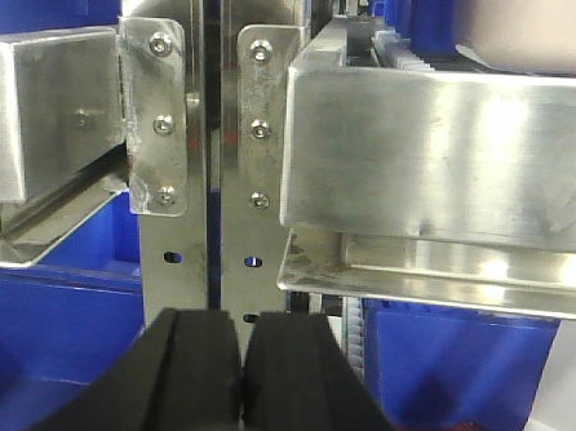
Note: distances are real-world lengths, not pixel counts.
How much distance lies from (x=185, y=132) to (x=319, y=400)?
0.333m

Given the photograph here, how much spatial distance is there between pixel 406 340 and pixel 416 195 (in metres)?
0.747

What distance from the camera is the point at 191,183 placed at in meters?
0.421

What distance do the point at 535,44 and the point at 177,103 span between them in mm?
299

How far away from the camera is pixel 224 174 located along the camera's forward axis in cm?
42.2

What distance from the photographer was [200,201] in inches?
16.82

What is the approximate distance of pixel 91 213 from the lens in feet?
1.191

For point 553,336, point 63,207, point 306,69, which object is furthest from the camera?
point 553,336

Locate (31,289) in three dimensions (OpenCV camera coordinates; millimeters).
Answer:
(-384, 112, 932)

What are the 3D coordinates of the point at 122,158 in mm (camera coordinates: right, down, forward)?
(-112, -39, 426)

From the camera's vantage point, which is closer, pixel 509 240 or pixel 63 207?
pixel 509 240

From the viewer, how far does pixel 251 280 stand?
46.3 centimetres

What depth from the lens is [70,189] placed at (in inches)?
15.13

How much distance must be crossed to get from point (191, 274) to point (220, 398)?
37.4 centimetres

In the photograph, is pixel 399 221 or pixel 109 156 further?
pixel 109 156

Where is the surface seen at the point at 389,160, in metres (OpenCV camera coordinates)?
(0.041, -0.023, 0.268)

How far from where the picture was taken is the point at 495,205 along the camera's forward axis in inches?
10.71

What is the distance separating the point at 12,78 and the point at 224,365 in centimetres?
21.1

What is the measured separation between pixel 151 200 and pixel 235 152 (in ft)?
0.220

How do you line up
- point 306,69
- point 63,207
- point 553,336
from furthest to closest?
point 553,336
point 63,207
point 306,69

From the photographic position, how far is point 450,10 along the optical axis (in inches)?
27.79

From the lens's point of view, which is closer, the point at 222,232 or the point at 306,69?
the point at 306,69

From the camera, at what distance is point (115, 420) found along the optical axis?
75 millimetres
